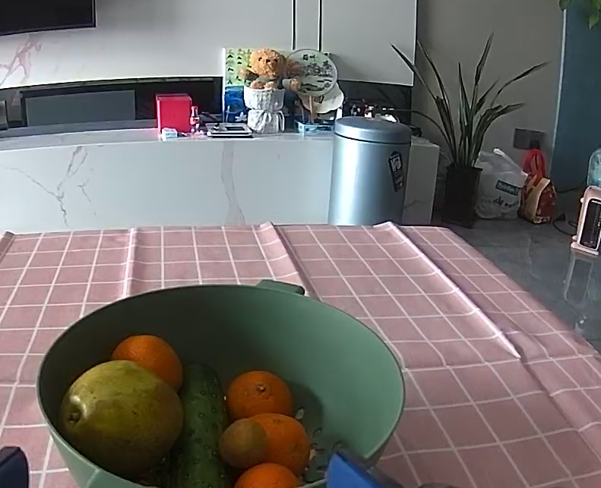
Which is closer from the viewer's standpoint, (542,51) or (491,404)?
(491,404)

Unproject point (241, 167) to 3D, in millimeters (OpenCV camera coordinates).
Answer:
(-189, -252, 1852)

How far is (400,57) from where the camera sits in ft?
6.91

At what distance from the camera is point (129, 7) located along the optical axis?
1.79 m

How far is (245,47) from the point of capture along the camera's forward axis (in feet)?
6.41

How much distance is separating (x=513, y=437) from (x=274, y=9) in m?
1.85

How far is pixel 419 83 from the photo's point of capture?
84.97 inches

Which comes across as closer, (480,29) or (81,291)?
(81,291)

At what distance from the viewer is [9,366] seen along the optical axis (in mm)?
390

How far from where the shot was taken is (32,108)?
184.6 cm

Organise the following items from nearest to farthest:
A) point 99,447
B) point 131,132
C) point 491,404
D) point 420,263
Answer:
point 99,447
point 491,404
point 420,263
point 131,132

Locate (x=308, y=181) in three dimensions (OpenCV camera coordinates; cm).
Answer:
(3.1, -21.0, 192.3)

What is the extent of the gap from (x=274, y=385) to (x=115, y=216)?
1.57 m

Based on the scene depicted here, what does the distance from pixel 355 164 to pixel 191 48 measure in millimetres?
722

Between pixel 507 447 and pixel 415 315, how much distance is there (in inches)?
7.53

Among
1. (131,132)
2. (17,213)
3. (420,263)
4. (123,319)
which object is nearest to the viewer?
(123,319)

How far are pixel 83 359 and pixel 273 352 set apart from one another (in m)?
0.13

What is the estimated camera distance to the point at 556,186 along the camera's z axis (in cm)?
247.6

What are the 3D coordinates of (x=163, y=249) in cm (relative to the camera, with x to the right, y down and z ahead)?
(-15.6, 0.5, 63.9)

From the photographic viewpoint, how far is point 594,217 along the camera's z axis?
2.00 metres

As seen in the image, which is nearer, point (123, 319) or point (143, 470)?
point (143, 470)

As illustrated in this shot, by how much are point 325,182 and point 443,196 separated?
508 millimetres

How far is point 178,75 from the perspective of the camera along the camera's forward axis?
6.337 ft
